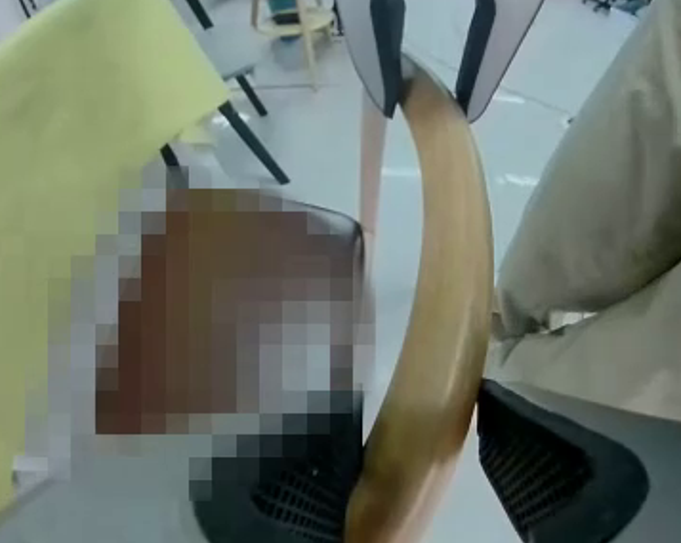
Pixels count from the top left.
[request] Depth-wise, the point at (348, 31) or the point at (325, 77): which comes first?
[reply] the point at (348, 31)
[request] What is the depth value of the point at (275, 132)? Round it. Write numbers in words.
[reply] one hundred seventeen centimetres
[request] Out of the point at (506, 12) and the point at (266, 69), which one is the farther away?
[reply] the point at (266, 69)
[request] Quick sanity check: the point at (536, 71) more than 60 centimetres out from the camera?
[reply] yes
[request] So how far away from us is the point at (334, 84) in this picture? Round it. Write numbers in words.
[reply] one hundred twenty-eight centimetres
